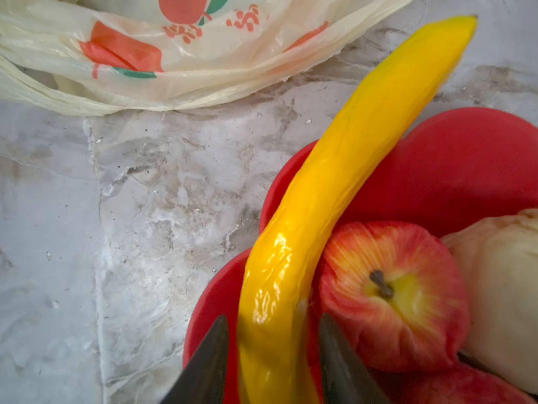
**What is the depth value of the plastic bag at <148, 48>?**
I'd estimate 4.9in.

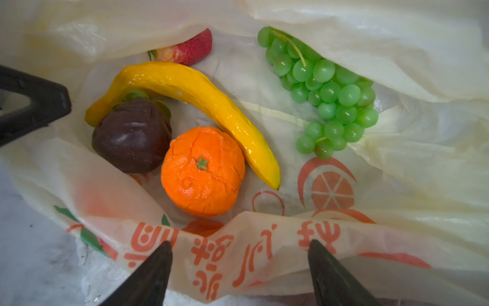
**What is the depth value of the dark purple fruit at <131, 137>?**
I'd estimate 5.2in.

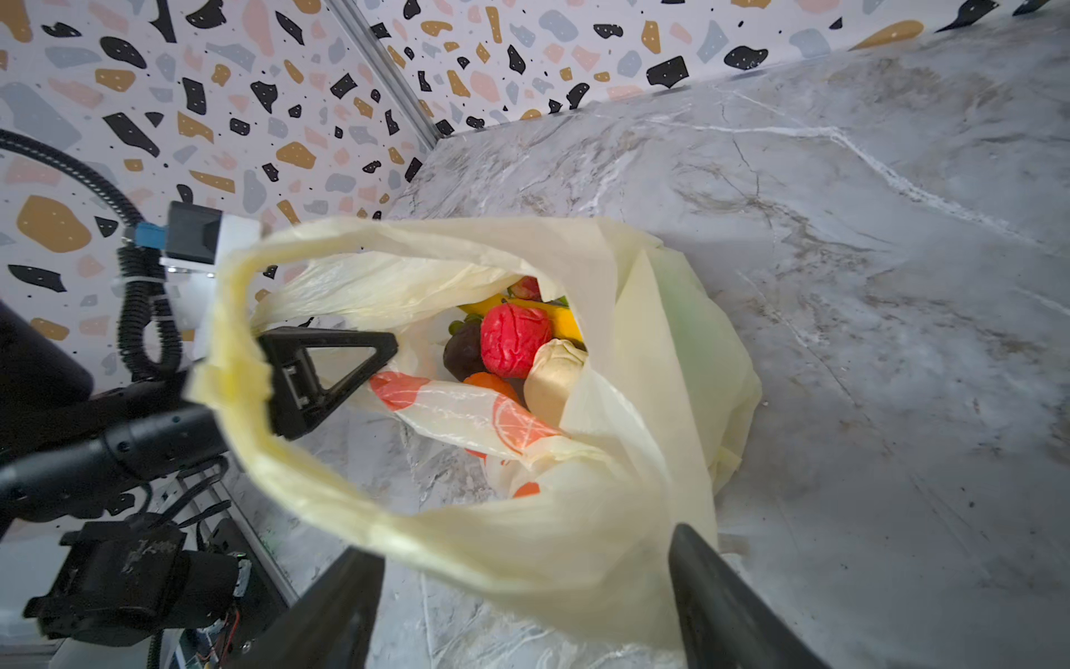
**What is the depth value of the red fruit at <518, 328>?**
I'd estimate 13.2in.

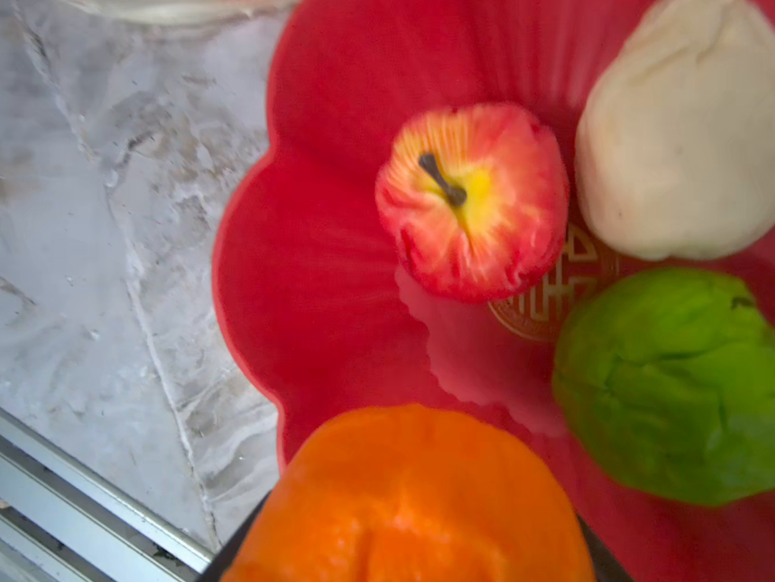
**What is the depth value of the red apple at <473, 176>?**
I'd estimate 4.5in.

